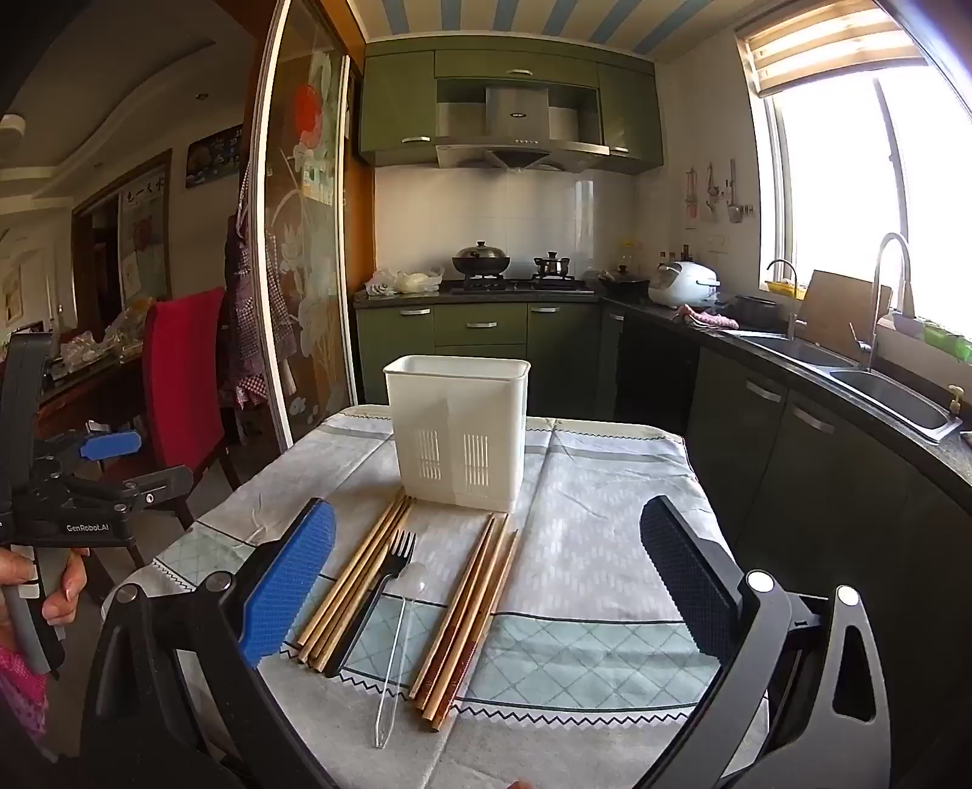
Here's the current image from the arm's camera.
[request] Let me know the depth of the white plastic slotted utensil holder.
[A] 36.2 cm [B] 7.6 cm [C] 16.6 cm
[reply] [A]
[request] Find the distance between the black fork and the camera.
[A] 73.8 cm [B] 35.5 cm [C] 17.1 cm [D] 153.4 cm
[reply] [B]
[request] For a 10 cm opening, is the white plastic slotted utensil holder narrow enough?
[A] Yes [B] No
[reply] [B]
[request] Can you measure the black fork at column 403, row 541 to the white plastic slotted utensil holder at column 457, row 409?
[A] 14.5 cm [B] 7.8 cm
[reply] [A]
